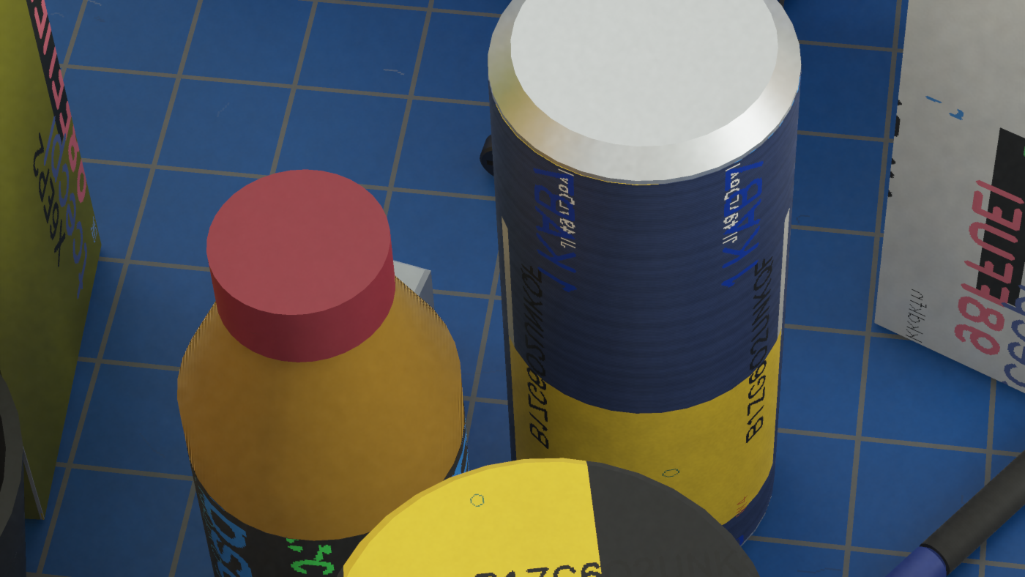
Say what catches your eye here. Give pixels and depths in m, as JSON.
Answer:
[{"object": "bottle", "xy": [312, 381], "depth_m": 0.492}]

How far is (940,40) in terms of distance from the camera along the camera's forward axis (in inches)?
21.80

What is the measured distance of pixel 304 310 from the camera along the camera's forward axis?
478 mm

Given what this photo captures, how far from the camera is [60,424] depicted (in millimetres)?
618

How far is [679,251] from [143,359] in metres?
0.17

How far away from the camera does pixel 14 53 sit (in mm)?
566

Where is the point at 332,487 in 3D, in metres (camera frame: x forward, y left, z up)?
(0.502, 0.030, -0.033)

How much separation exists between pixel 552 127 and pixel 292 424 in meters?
0.07

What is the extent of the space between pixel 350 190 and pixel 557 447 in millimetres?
91

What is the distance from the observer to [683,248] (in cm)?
50.5

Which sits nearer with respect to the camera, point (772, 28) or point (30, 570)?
point (772, 28)

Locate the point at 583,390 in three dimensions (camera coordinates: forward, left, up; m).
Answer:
(0.542, -0.013, -0.019)

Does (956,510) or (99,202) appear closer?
(956,510)

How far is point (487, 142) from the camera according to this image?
2.142 feet

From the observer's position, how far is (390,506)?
1.676 ft

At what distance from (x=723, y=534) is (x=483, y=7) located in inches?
11.16

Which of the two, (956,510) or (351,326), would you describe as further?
(956,510)

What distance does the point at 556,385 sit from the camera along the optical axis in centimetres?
54.6
